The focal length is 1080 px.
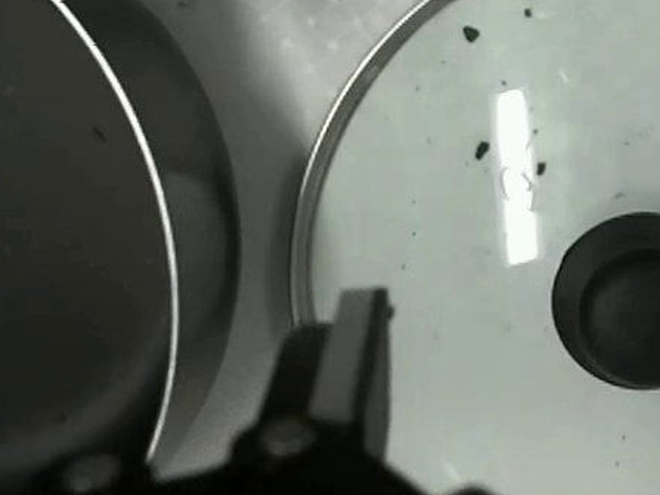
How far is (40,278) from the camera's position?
0.425 meters

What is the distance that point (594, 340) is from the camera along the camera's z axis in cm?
32.5

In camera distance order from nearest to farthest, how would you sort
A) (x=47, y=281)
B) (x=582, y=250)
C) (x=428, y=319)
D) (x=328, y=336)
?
1. (x=328, y=336)
2. (x=582, y=250)
3. (x=428, y=319)
4. (x=47, y=281)

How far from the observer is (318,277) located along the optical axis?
402 mm

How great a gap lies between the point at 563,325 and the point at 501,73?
94mm

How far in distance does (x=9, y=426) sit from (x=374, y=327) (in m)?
0.323

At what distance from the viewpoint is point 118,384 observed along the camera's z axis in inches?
16.61

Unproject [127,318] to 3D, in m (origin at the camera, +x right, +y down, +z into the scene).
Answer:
(-0.074, 0.026, 0.419)

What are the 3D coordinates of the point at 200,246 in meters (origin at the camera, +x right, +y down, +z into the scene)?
(-0.038, -0.001, 0.331)

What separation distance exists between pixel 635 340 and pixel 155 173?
149 millimetres

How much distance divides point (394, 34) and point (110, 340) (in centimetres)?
15.7

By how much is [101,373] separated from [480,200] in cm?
15.8

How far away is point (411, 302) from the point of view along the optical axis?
1.298 feet

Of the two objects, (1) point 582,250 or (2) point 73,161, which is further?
(2) point 73,161

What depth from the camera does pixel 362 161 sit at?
0.390m

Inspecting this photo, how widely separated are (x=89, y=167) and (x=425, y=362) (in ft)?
0.468

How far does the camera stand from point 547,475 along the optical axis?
396mm

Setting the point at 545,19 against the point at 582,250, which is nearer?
the point at 582,250

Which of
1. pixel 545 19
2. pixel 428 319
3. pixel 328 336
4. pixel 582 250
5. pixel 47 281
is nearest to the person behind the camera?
pixel 328 336

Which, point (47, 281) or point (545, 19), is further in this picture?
point (47, 281)

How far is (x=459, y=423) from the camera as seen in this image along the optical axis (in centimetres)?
40.0

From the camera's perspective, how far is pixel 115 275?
1.371 ft

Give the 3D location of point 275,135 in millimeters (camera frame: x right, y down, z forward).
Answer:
(-19, -41, 397)
